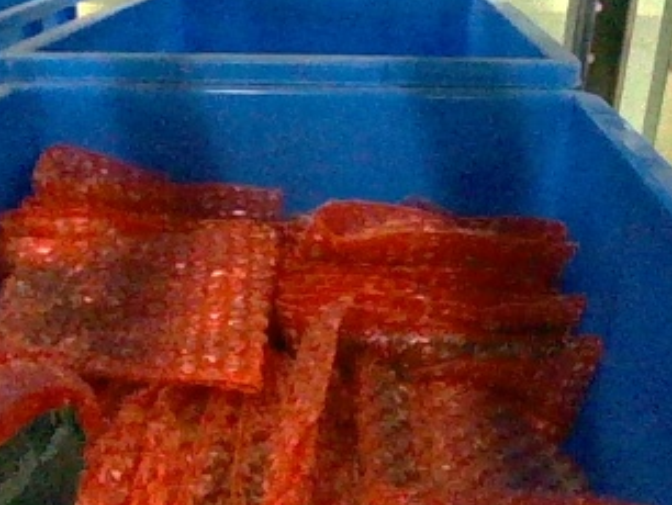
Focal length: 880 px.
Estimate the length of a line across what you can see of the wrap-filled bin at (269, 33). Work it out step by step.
Real size ≈ 35.1 cm
Edge pixels: (56, 30), (552, 39)
Size in pixels = √((552 − 56)² + (39 − 30)²) = 496 px
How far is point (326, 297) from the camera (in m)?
0.416
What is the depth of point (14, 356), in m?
0.367
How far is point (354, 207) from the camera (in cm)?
43.6
